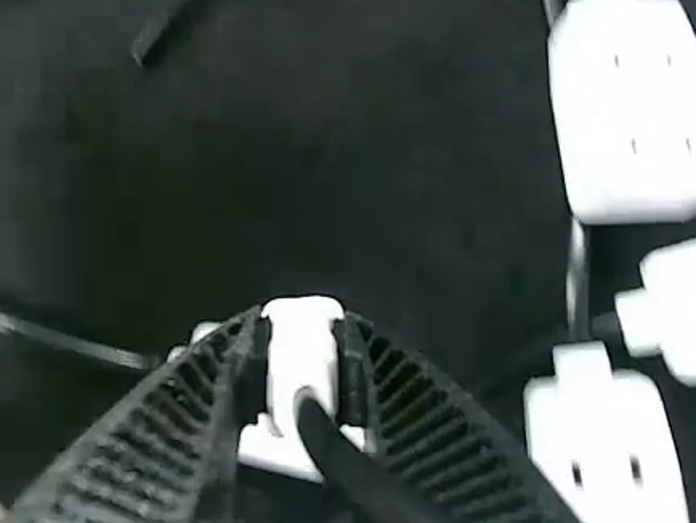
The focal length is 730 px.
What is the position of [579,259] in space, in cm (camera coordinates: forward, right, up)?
(17.5, 5.5, 0.1)

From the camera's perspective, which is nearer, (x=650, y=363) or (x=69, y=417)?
(x=650, y=363)

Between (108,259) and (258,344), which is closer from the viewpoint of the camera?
(258,344)

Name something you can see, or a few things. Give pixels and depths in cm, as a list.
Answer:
- small plug (302, 361): 12.4 cm

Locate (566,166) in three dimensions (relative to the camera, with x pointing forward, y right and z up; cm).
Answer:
(17.1, 5.1, 2.2)

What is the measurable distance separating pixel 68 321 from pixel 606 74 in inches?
6.04

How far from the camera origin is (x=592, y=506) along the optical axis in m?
0.153

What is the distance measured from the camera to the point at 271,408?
124 mm

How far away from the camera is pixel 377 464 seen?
97 millimetres

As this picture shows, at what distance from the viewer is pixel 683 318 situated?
154 millimetres

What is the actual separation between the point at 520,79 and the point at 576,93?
2.3cm

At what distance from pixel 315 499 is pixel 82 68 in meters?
0.138

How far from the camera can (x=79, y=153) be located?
209 mm

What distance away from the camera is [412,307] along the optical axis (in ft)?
0.604

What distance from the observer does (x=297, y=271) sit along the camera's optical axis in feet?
0.628

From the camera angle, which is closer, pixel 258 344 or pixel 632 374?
pixel 258 344

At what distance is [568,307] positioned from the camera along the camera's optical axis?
0.175 meters

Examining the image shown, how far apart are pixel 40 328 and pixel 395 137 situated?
0.368ft
